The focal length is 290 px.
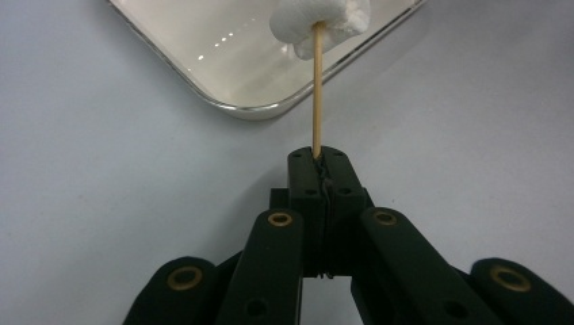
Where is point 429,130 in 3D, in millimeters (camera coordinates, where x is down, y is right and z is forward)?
(-15, 66, 135)

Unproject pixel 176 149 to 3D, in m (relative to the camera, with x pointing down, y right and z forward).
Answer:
(-0.006, -0.049, 0.131)

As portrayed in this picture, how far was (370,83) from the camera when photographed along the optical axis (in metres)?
0.14

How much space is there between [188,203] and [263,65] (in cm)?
7.7

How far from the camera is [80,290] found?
0.11 metres

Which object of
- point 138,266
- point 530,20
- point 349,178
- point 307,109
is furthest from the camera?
point 530,20

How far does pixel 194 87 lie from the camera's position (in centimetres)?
12.4

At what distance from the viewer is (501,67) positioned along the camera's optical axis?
0.492 feet

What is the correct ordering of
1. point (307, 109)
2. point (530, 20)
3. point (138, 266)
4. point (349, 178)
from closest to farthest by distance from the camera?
point (349, 178)
point (138, 266)
point (307, 109)
point (530, 20)

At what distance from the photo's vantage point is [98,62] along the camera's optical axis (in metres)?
0.15

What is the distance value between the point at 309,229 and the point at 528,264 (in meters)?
0.10

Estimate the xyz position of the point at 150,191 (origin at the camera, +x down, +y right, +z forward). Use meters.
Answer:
(0.012, -0.057, 0.123)

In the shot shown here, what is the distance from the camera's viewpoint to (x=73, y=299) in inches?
4.19

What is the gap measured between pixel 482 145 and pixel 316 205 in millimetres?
100

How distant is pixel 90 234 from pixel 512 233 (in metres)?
0.17

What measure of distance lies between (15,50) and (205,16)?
101 mm

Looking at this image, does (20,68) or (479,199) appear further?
(20,68)

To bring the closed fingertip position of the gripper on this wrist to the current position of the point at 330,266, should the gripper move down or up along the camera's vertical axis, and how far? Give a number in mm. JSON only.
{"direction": "down", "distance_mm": 20}

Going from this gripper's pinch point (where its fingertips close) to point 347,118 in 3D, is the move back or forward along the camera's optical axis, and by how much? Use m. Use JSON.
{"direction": "forward", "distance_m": 0.024}

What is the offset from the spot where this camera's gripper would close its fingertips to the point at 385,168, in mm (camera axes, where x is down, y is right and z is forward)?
(-5, 33, 14)

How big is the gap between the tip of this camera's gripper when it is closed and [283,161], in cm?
2.0

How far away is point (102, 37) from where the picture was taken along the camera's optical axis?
0.16 m

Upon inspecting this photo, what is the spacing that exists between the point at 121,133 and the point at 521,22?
0.22 m

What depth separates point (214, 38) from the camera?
15.6 cm

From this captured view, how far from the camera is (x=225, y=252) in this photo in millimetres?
113

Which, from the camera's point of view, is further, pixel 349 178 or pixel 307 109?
pixel 307 109

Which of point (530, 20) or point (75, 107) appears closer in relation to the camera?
point (75, 107)
